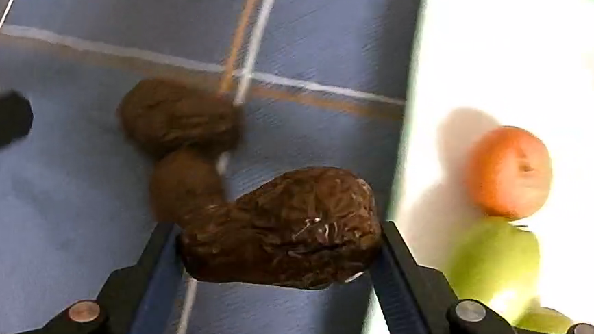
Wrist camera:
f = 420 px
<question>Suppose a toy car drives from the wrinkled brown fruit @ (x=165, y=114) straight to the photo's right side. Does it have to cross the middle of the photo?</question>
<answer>yes</answer>
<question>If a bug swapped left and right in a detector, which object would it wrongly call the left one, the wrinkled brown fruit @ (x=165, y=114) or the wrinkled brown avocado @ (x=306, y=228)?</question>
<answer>the wrinkled brown avocado</answer>
